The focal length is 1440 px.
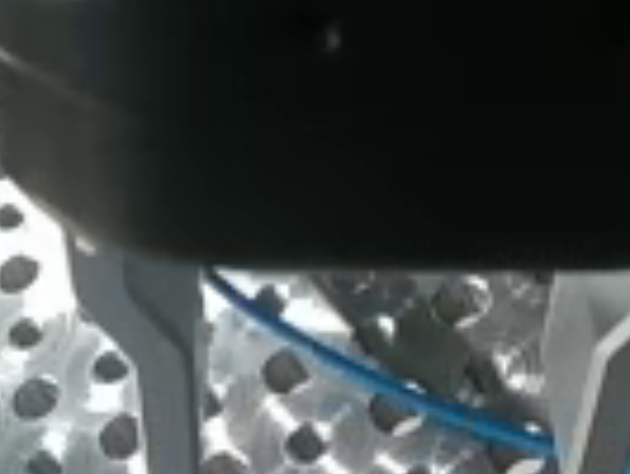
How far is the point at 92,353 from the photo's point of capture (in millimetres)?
237

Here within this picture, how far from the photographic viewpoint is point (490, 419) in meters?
0.20

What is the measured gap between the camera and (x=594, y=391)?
0.15 metres

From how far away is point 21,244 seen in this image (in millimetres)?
258

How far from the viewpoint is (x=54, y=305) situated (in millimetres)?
246

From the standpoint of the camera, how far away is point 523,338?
210 millimetres
